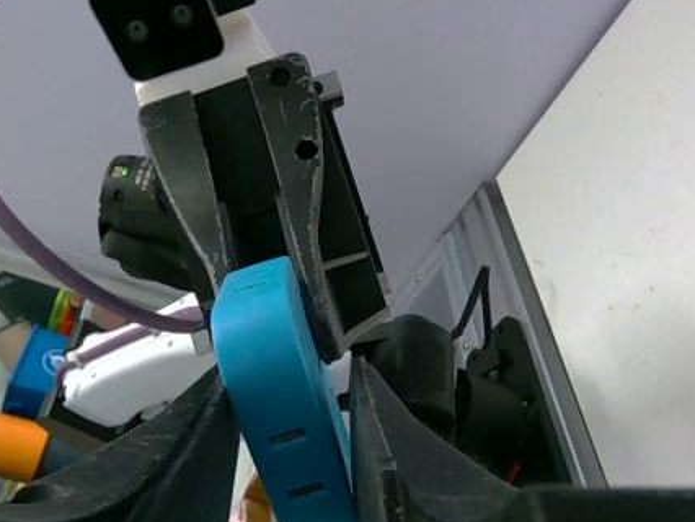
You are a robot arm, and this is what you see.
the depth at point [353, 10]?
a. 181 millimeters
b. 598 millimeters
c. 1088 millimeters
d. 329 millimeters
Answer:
b. 598 millimeters
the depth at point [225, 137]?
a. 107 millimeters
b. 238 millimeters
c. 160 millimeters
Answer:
b. 238 millimeters
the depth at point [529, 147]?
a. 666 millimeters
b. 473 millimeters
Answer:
a. 666 millimeters
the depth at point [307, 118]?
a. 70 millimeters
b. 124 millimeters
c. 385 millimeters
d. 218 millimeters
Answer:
d. 218 millimeters
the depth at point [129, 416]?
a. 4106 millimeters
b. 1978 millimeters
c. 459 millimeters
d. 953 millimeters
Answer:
c. 459 millimeters
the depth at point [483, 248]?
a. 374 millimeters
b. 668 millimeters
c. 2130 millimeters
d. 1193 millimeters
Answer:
b. 668 millimeters
